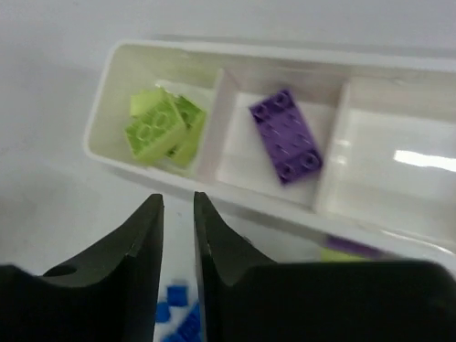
Prompt: Can the hand, opened 0.02 m, get around the yellow-green lego seen at column 157, row 131? Return a boolean.
Response: False

Prompt: how long the purple lego seen at column 287, row 138 in real life
Response: ~0.060 m.

Prompt: I'm trying to tell which is farther from the camera, the white container tray or the small blue brick seen at column 175, row 293.
Response: The small blue brick.

Prompt: how wide would u say the purple lego seen at column 287, row 138 is
Response: ~0.030 m.

